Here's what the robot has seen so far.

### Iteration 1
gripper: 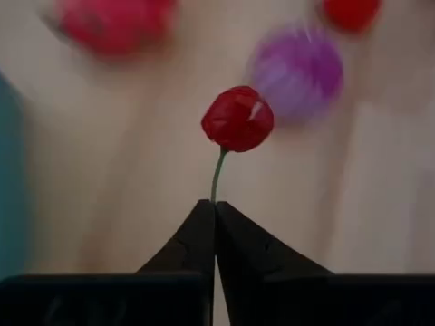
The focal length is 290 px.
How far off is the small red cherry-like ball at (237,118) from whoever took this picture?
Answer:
105 millimetres

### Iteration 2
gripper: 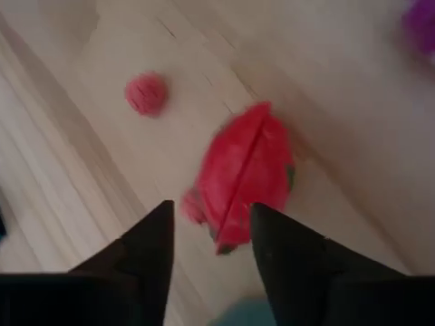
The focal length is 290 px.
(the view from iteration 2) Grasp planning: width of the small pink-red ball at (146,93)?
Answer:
28 millimetres
